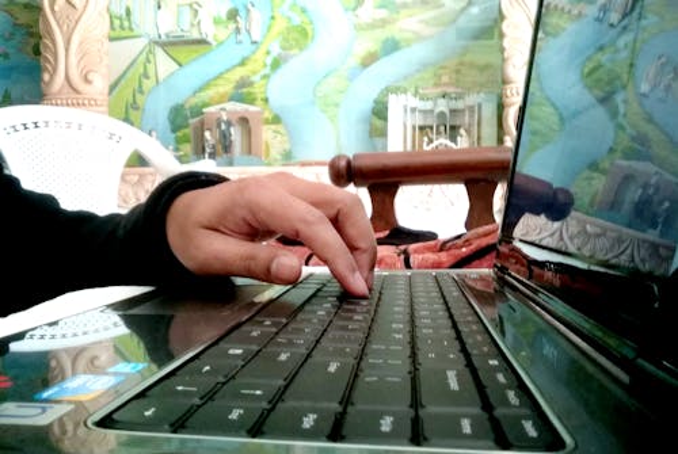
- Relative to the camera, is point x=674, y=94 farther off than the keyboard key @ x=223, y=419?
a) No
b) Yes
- b
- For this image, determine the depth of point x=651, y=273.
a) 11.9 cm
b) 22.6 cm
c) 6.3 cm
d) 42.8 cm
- b
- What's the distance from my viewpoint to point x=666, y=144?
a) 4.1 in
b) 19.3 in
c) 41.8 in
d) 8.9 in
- d
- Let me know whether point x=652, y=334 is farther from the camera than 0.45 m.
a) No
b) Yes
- a
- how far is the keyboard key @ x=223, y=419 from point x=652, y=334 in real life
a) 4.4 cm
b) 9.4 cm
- b
